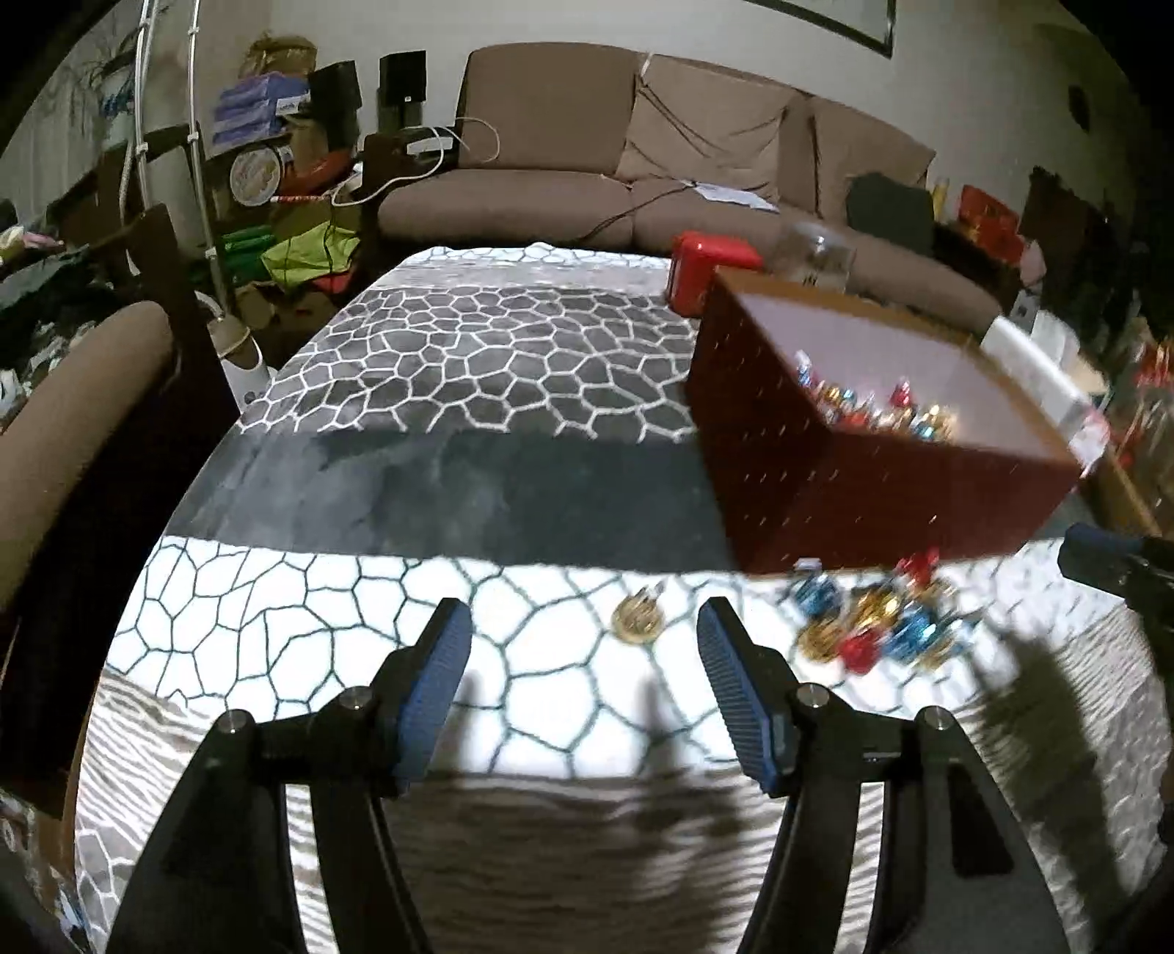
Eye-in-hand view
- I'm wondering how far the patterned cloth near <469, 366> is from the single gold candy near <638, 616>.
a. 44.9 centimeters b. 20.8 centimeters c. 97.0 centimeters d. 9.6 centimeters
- b
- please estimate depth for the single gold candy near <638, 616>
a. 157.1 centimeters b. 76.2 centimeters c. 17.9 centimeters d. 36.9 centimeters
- c
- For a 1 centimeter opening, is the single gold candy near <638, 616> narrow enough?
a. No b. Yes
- a
